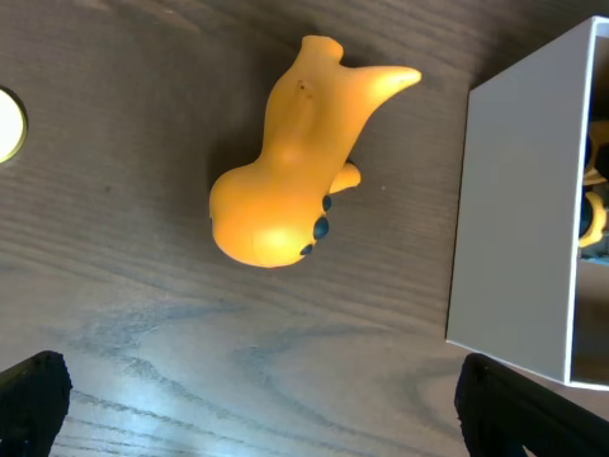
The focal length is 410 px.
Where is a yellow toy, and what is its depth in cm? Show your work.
Position in the image: (269, 201)
Opposite edges: (239, 261), (356, 69)
Apparent span = sqrt((356 - 239)^2 + (261 - 69)^2) = 225 px
Real span: about 12.8 cm
Distance = focal length * real span / apparent span = 410 * 12.8 / 225 = 23.3 cm
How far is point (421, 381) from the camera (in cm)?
28.9
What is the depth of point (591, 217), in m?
0.256
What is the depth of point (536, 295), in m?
0.215
